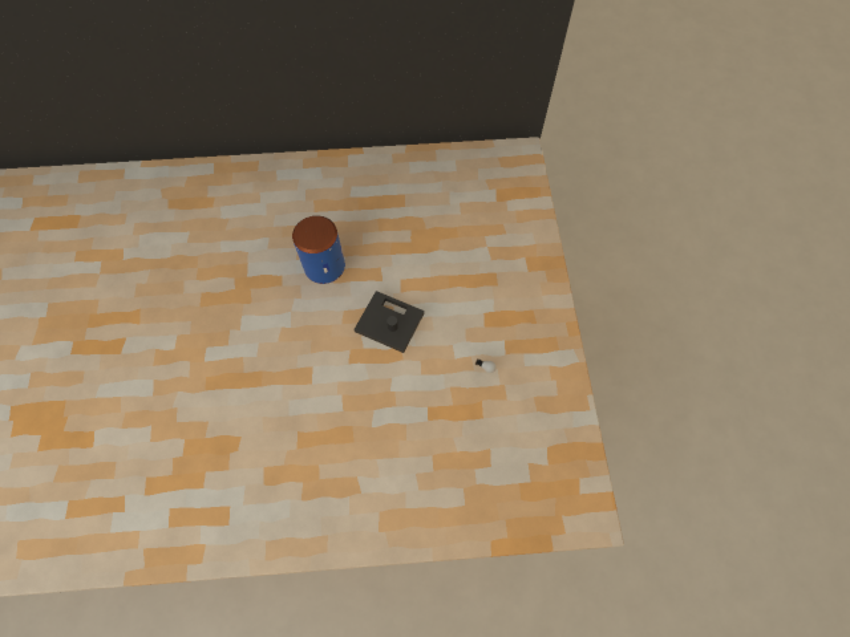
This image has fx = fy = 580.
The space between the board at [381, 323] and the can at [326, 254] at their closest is 7.2cm.
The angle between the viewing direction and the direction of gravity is 26°.
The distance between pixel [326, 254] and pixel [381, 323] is 14.9cm.
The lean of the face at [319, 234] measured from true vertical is 90°.
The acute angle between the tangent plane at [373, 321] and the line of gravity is 90°.
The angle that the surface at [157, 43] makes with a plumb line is 0°.
